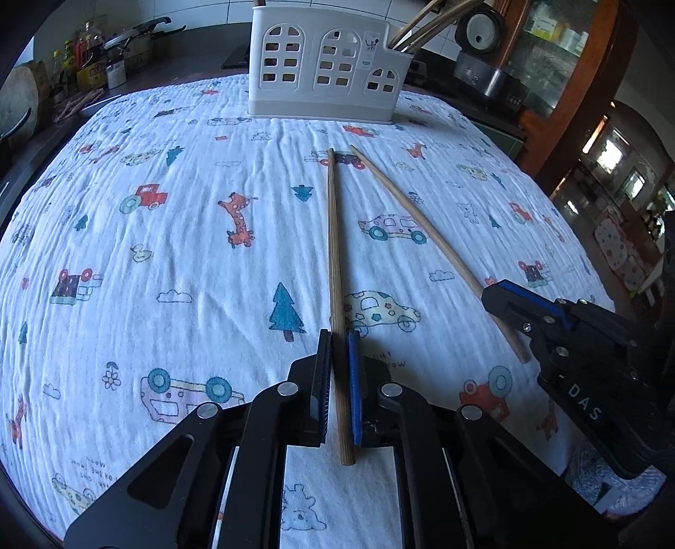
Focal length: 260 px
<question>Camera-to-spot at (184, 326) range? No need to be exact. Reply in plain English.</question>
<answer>Depth: 12 cm.</answer>
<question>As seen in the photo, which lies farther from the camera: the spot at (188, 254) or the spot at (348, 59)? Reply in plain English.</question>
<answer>The spot at (348, 59), I'd say.</answer>
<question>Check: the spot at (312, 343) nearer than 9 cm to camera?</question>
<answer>No</answer>
